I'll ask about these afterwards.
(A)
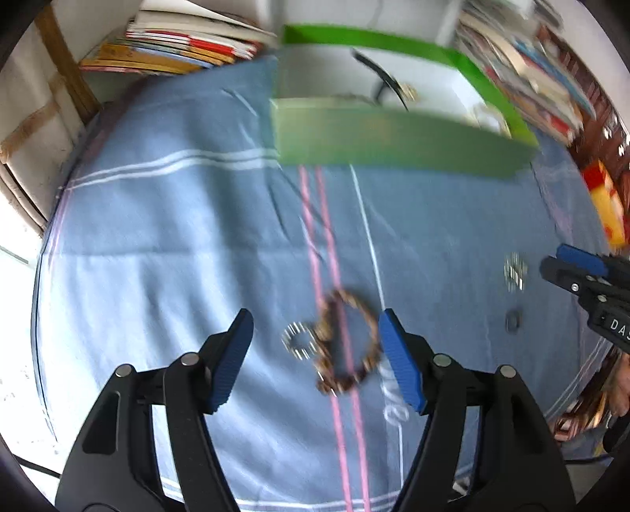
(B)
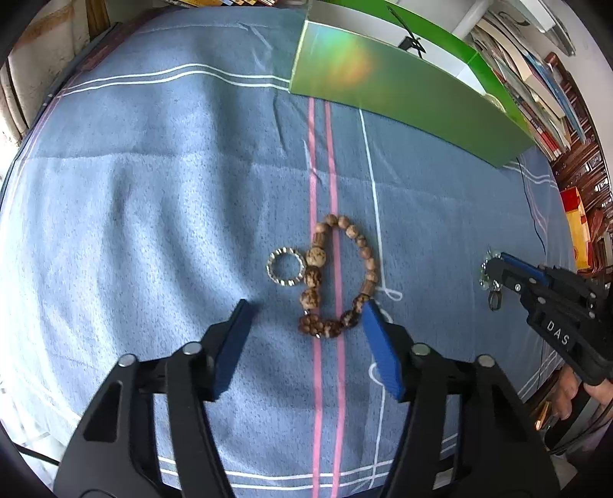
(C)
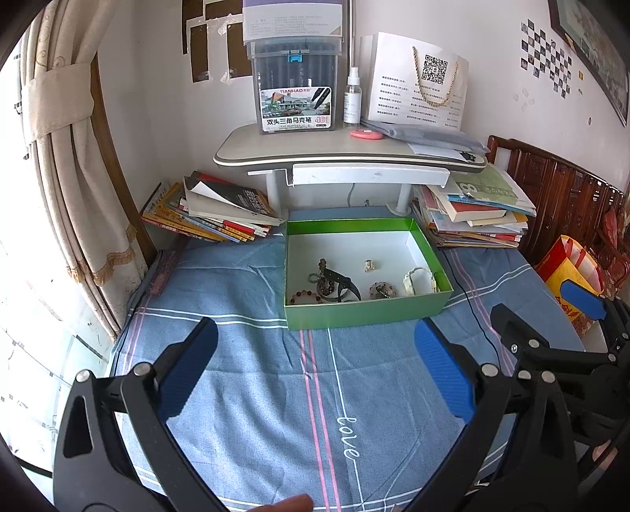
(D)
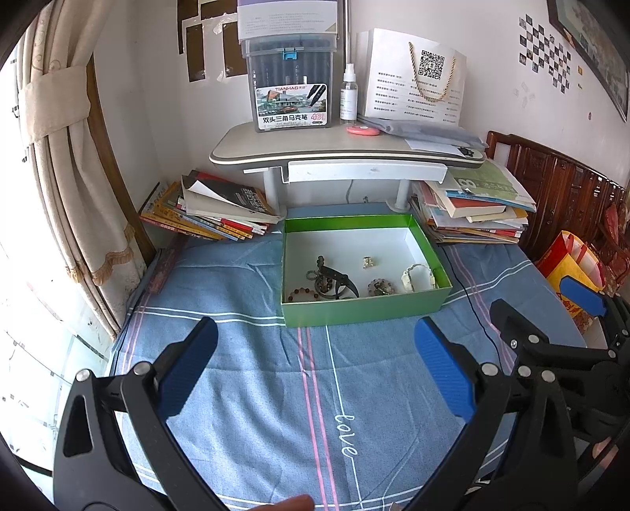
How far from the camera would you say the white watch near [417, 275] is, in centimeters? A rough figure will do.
42
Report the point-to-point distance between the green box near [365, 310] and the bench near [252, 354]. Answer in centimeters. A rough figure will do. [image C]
19
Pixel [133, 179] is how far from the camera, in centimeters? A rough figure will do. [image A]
20
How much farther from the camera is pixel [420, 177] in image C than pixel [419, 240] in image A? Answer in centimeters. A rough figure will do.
14
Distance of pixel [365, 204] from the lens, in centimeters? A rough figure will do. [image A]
20
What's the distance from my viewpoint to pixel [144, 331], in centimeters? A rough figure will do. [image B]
11
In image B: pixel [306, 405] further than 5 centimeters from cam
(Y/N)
Y.
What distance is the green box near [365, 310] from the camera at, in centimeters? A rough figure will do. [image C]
36
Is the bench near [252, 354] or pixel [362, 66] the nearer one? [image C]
bench near [252, 354]
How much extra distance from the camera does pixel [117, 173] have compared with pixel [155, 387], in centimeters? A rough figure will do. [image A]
14
